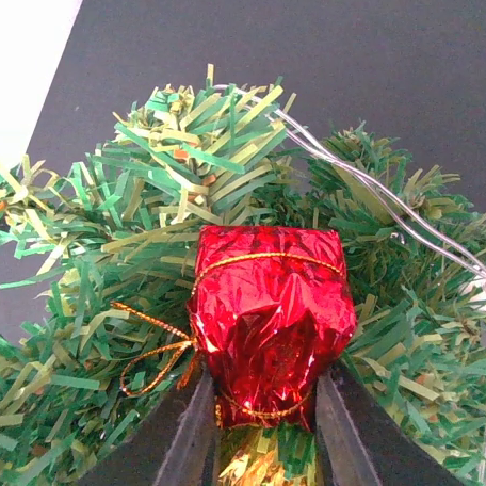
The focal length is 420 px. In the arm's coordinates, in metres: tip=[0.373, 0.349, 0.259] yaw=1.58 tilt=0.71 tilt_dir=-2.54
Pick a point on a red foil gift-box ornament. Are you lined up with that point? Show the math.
Red foil gift-box ornament: at (270, 318)
Spot straight below the gripper: (266, 376)
Error right in the image ~ 0.007 m
Error up in the image ~ 0.014 m
Image right, in the arm's axes = (cos(yaw), sin(yaw)) = (cos(1.58), sin(1.58)) = (-0.009, 1.000)
Image up, in the arm's axes = (-sin(yaw), cos(yaw)) = (-1.000, -0.009)
Move = error right * image right + error up * image up = 0.007 * (-0.009, 1.000) + 0.014 * (-1.000, -0.009) = (-0.014, 0.007) m
New position = tip + move = (0.373, 0.349) + (-0.014, 0.007) = (0.359, 0.356) m
Distance to move = sqrt((-0.014)**2 + 0.007**2) = 0.016 m
Lined up (within 0.02 m)? 0.016 < 0.02, so yes
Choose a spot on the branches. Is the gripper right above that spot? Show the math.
Branches: at (131, 294)
Spot straight below the gripper: (266, 376)
Error right in the image ~ -0.040 m
Error up in the image ~ 0.017 m
Image right, in the arm's axes = (cos(yaw), sin(yaw)) = (cos(1.58), sin(1.58)) = (-0.009, 1.000)
Image up, in the arm's axes = (-sin(yaw), cos(yaw)) = (-1.000, -0.009)
Move = error right * image right + error up * image up = -0.040 * (-0.009, 1.000) + 0.017 * (-1.000, -0.009) = (-0.017, -0.040) m
New position = tip + move = (0.373, 0.349) + (-0.017, -0.040) = (0.356, 0.309) m
Distance to move = sqrt((-0.017)**2 + (-0.040)**2) = 0.043 m
Lined up (within 0.02 m)? 0.043 >= 0.02, so no
